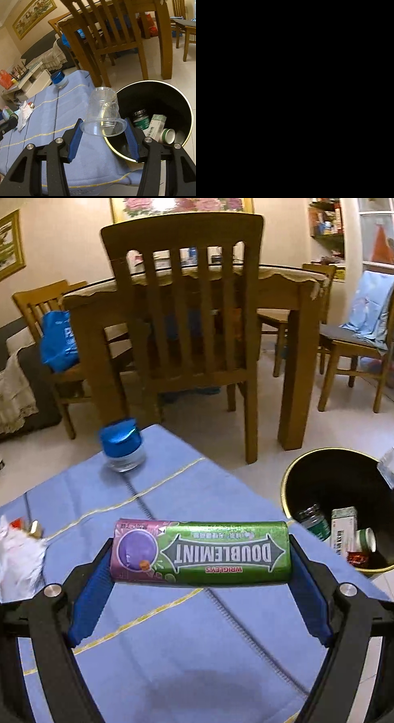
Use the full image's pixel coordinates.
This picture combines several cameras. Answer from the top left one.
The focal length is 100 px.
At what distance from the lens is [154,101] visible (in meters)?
0.316

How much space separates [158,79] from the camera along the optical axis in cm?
83.4

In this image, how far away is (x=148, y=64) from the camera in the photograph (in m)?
1.022

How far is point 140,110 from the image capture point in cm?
35.4

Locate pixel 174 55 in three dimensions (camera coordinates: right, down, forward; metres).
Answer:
(0.960, -0.531, 0.946)

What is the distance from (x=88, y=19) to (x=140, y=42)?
0.393 metres

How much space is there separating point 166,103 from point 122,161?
227 millimetres

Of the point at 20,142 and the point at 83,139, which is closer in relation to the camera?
the point at 83,139

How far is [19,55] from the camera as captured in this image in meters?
2.676

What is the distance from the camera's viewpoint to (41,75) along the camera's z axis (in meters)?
1.455

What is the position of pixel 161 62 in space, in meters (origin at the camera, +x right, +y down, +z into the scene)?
(0.551, -0.313, 0.735)

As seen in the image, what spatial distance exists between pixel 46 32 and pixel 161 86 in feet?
9.521

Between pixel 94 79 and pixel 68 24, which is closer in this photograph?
pixel 68 24

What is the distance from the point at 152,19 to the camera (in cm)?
128.5

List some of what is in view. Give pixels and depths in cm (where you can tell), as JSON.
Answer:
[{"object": "white box", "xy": [156, 125], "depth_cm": 29.1}, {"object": "clear plastic cup", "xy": [103, 115]}, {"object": "green bottle", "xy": [141, 120], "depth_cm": 33.7}, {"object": "black trash bin", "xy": [187, 103], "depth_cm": 18.9}]

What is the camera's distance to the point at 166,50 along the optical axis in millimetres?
586

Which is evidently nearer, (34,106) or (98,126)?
(98,126)

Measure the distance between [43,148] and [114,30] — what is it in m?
0.711
